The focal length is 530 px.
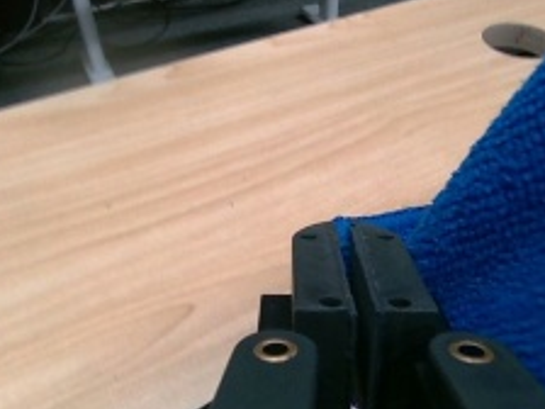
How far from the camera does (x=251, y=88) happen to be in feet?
1.028

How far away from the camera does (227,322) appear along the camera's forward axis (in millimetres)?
196

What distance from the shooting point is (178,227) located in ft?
0.764

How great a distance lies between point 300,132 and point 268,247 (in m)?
0.082

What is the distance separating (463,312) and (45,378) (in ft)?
0.470

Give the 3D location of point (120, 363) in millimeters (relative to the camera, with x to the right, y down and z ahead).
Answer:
(-54, 56, 184)

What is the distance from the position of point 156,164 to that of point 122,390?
12.0cm

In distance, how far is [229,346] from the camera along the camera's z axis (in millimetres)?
188

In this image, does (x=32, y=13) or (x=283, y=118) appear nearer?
(x=283, y=118)

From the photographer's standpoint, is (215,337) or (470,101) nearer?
(215,337)

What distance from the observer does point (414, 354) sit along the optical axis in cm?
7.6

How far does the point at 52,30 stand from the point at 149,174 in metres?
1.721

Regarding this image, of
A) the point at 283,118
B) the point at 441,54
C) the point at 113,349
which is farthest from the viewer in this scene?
the point at 441,54

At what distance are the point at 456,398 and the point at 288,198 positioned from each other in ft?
0.611

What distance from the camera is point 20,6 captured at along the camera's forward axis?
1.666m

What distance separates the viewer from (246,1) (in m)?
1.908

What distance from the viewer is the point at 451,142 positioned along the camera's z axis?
27.4 centimetres

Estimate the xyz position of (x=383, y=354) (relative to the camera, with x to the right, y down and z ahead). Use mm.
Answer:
(16, 22, 76)

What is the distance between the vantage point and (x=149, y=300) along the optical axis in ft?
0.670

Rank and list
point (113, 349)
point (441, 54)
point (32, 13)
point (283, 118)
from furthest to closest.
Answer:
point (32, 13)
point (441, 54)
point (283, 118)
point (113, 349)

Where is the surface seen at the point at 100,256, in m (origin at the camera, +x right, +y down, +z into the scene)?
(-0.071, 0.022, 0.221)

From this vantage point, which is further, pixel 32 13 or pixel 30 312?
pixel 32 13

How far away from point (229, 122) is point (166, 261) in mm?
99
